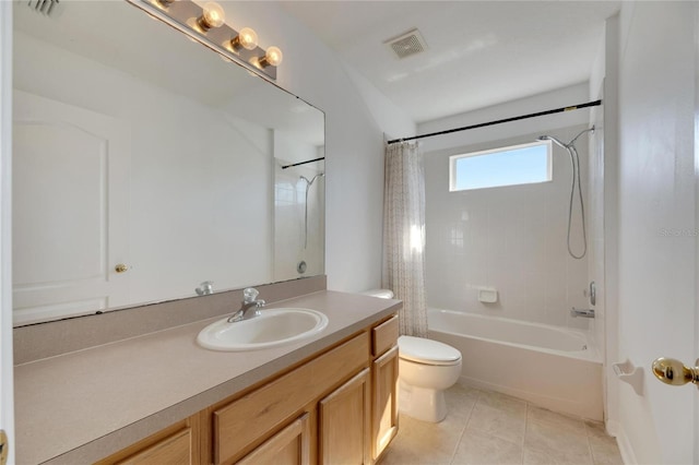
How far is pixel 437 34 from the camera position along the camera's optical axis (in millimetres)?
1867

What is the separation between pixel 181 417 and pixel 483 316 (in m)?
2.88

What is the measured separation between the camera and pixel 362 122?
92.8 inches

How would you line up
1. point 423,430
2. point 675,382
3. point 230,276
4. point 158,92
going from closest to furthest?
point 675,382 → point 158,92 → point 230,276 → point 423,430

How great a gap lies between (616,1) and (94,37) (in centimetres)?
259

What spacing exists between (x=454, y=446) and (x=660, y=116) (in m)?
1.85

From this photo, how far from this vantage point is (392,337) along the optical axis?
59.4 inches

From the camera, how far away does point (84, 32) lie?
95 cm

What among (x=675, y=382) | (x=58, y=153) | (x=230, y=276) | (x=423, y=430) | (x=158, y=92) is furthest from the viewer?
(x=423, y=430)

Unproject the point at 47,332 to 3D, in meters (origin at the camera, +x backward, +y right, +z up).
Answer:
(-0.84, -0.90, -0.30)

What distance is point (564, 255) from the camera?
2.54 meters

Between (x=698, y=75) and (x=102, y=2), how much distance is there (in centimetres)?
174

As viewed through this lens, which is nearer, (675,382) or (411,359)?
(675,382)

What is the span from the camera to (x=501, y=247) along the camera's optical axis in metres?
2.82

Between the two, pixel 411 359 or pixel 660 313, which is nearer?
pixel 660 313

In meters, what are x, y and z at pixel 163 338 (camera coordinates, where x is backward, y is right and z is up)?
(-0.99, -0.65, -0.37)

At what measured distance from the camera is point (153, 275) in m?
1.08

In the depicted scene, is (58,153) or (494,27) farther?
(494,27)

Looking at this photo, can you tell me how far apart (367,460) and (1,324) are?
1438 mm

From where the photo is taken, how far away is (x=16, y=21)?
812mm

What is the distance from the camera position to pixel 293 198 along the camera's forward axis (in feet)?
5.65

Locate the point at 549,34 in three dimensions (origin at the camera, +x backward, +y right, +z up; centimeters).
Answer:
(-188, 133, 132)

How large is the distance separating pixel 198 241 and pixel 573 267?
2.95 meters
